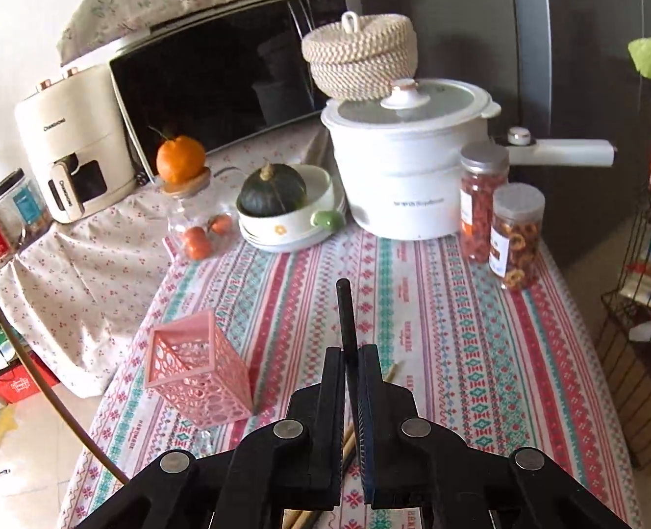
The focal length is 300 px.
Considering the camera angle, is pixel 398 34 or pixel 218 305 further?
pixel 218 305

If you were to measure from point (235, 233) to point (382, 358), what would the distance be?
1.213ft

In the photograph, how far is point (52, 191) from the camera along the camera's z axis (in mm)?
594

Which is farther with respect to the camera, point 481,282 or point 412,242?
point 412,242

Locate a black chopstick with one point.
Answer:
[346,314]

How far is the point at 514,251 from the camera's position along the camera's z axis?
14.25 inches

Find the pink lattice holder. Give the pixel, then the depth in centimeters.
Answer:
(193, 378), 29.9 centimeters

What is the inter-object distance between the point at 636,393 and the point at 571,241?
1.473ft

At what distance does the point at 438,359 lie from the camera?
14.32 inches

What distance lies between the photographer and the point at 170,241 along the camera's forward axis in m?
0.725

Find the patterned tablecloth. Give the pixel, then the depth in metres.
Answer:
(471,360), 0.350 metres

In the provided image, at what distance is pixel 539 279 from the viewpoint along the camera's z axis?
0.404m

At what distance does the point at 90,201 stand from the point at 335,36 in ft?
1.887

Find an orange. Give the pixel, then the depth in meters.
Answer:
[181,159], 0.514 meters

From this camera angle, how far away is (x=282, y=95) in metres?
0.648

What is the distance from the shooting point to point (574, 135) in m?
0.534

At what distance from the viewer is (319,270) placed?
51.2cm

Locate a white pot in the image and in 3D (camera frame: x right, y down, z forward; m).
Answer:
(408, 172), at (0.100, -0.112, 0.424)

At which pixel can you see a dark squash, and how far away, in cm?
(270, 192), 51.7 cm

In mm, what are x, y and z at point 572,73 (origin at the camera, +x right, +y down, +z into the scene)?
(422, -331, 453)

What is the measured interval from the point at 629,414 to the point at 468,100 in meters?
0.556

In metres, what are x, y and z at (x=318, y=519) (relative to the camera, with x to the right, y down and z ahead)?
(-0.010, 0.224, 0.261)

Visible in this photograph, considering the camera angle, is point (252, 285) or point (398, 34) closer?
point (398, 34)
